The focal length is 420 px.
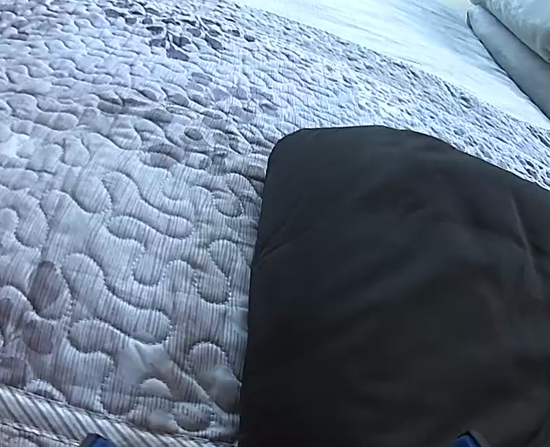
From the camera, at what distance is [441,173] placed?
0.728ft

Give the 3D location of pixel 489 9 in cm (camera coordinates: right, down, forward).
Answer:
(64.7, -70.9, 108.1)

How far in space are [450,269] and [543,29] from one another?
1055 millimetres

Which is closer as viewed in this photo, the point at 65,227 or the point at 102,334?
the point at 102,334

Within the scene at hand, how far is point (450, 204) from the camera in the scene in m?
0.21

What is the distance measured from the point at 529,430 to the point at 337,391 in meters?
0.09

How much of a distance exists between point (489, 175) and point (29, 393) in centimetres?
27.3

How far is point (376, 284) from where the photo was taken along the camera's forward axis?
17.1 centimetres

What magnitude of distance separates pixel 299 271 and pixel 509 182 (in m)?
0.15

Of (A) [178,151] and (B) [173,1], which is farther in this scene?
(B) [173,1]

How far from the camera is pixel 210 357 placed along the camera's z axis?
197 mm

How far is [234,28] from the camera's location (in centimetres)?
50.8

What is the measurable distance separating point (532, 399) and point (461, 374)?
4.5 cm

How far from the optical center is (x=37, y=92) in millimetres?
287

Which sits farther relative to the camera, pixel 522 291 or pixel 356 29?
pixel 356 29

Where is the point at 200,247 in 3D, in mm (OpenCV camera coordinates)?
(-42, 13, 237)

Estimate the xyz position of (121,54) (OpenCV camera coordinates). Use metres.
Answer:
(-0.146, -0.171, 0.371)

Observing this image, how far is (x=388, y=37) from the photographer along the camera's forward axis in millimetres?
777

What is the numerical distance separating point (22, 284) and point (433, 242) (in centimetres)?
20.0

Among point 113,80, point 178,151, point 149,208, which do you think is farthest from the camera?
point 113,80

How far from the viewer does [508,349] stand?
161mm

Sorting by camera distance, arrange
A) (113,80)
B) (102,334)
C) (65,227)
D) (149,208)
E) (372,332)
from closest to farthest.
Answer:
(372,332) → (102,334) → (65,227) → (149,208) → (113,80)

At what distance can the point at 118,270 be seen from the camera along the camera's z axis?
0.21 metres
